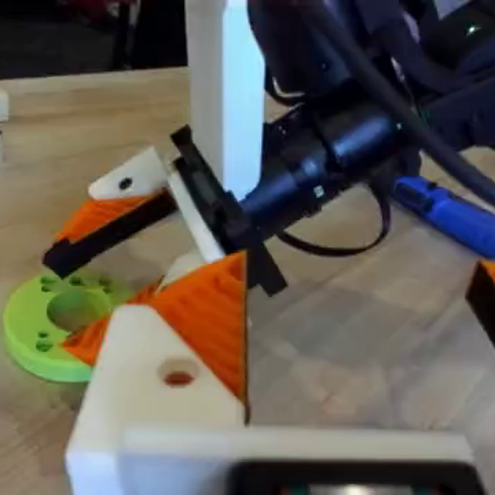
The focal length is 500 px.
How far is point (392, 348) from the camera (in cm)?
42.4
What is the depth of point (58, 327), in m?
0.325
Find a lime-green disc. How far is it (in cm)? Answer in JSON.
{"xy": [54, 307], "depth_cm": 34.6}
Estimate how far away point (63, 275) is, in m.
0.325
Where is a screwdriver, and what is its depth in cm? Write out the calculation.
Position in the image: (451, 213)
Edge pixels: (455, 240), (476, 206)
Span in pixels = sqrt((476 - 455)^2 + (240 - 206)^2) = 40 px
Actual span ≈ 4.5 cm
Distance from the camera = focal length * actual span / span in pixels = 500 * 4.5 / 40 = 56.2 cm
